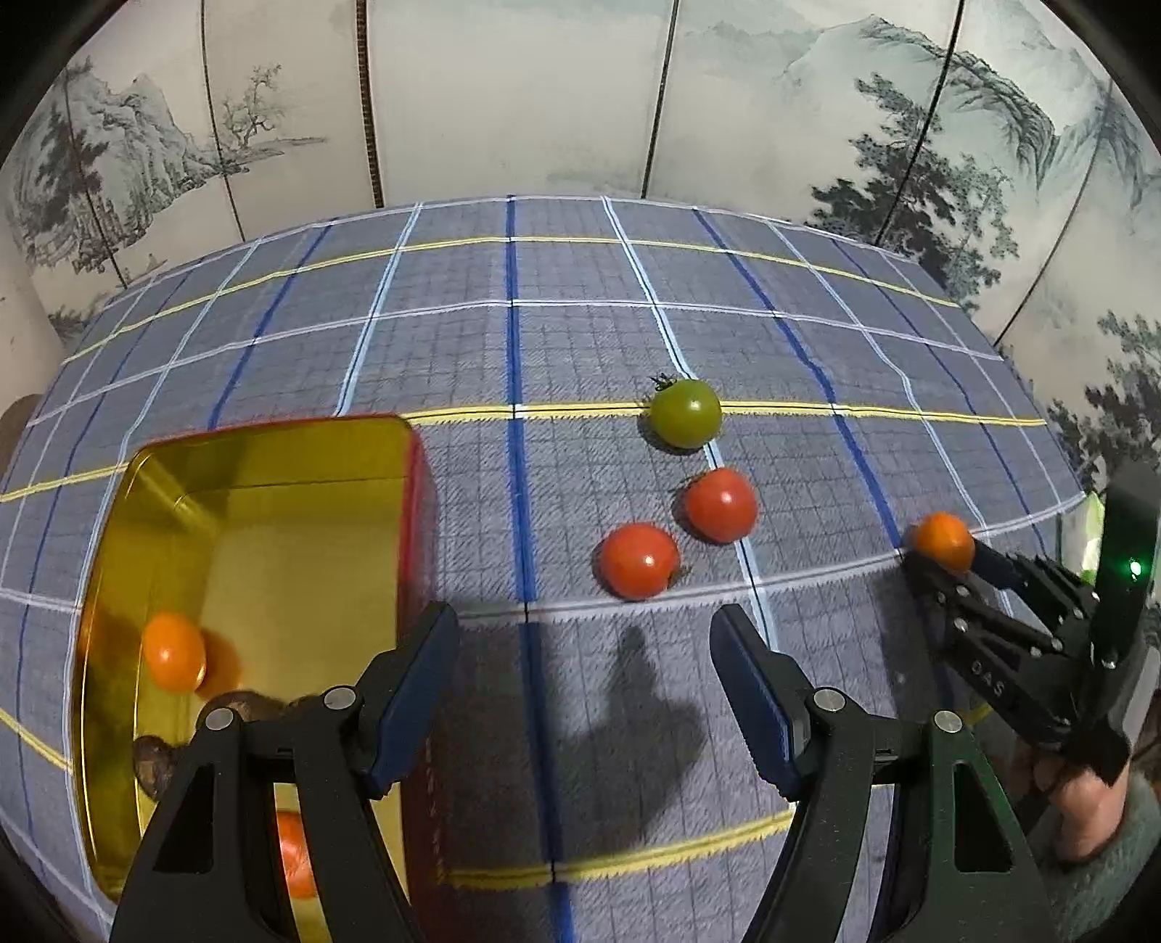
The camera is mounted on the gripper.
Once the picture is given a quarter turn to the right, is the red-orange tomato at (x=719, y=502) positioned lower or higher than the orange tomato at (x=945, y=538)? higher
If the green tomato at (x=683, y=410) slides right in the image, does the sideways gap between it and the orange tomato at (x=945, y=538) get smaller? yes
